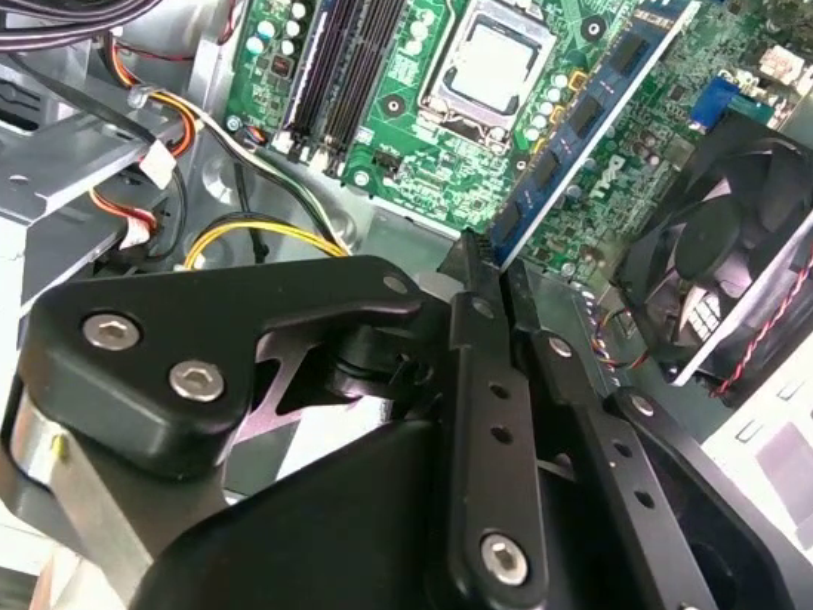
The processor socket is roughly 1.9 in across.
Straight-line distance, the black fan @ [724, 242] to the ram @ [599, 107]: 4.0 in.
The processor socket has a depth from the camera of 11.3 in.
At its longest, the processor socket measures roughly 2.7 in.
